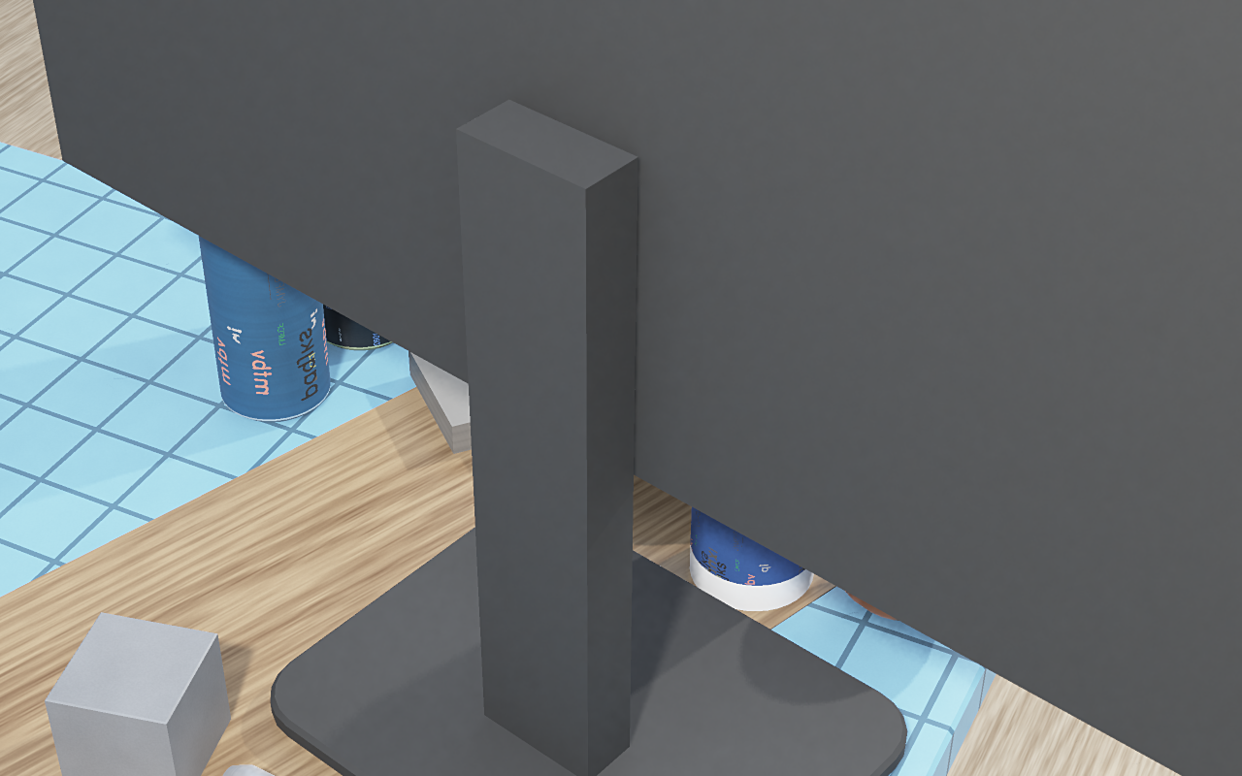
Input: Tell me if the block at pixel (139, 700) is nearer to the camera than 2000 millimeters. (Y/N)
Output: Y.
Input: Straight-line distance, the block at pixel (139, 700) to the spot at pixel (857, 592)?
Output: 281 millimeters
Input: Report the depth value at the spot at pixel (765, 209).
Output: Maybe 619 millimeters.
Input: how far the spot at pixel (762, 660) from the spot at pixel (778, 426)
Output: Somewhere around 210 millimeters.
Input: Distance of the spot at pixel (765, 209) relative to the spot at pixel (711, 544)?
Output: About 279 millimeters apart.
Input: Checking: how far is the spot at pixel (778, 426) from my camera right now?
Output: It's about 661 millimeters away.
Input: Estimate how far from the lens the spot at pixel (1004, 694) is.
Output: I'd estimate 1898 millimeters.
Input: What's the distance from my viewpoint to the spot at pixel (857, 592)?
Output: Roughly 675 millimeters from the viewpoint.
